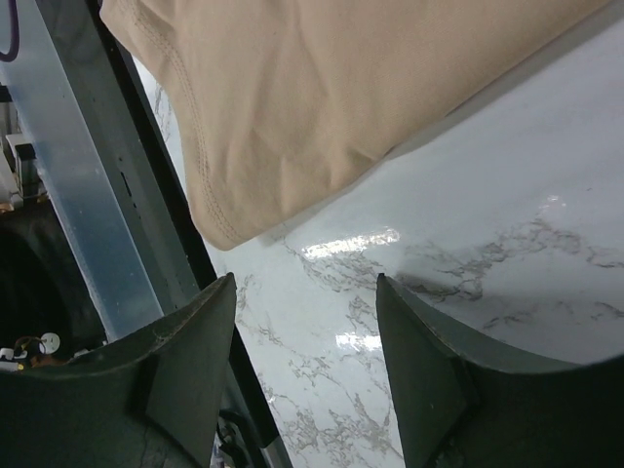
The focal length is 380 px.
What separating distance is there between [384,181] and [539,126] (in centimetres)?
5.4

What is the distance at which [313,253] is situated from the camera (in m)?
0.186

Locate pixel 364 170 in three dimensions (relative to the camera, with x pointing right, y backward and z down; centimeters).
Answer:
(2.0, -13.9, -2.4)

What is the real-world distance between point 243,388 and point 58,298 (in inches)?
31.69

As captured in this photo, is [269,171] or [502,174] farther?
[269,171]

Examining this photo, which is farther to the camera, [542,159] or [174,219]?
[174,219]

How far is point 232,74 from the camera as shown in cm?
16.6

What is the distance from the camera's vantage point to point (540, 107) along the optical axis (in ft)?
0.315

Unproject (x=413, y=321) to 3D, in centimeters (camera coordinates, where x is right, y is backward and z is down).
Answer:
(2.7, -10.0, 2.3)

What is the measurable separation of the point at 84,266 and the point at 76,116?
1.238 feet

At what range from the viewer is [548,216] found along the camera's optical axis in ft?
0.338

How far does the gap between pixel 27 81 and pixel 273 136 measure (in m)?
0.556

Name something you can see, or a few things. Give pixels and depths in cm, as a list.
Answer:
- tan t-shirt (322, 97): 14.0 cm

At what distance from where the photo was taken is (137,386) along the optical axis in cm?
6.6

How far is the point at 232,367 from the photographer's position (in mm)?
319

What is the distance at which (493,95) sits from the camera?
103 mm

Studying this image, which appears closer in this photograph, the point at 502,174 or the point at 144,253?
the point at 502,174

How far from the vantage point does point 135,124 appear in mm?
299
